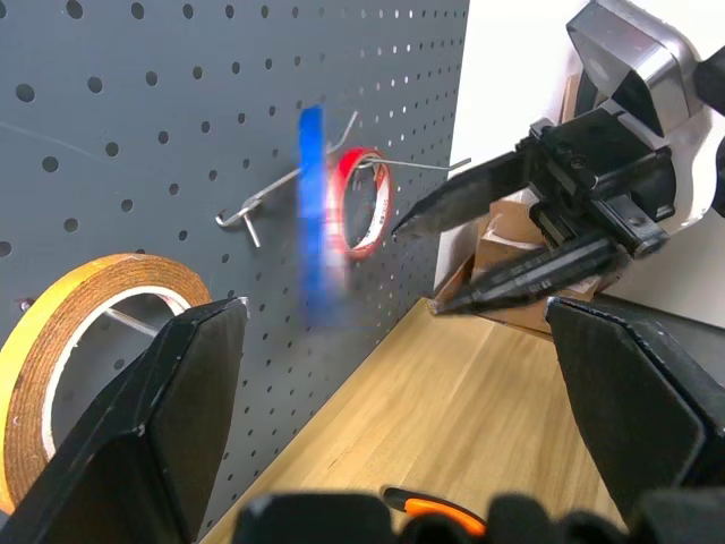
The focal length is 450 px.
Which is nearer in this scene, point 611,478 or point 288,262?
point 611,478

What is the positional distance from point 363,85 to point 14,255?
0.249 meters

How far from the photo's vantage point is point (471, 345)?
0.488m

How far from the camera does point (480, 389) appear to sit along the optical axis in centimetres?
43.7

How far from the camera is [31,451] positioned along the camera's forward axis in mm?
137

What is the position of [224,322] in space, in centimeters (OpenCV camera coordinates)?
(-2.8, 1.0, 9.2)

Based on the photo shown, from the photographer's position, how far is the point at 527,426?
402 millimetres

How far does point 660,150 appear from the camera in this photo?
170 millimetres

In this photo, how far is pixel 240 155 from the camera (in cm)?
24.8

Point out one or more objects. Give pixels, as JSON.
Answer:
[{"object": "thin red roll", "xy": [363, 204]}]

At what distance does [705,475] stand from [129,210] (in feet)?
0.701

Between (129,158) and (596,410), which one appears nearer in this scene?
(596,410)

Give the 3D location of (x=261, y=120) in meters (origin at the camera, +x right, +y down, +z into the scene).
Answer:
(-0.058, -0.087, 0.252)

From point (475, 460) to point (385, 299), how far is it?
183mm

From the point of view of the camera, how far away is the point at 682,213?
182mm

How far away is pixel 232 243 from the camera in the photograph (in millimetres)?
257

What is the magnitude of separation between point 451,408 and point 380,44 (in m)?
0.317

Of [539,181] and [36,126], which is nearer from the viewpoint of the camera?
[36,126]
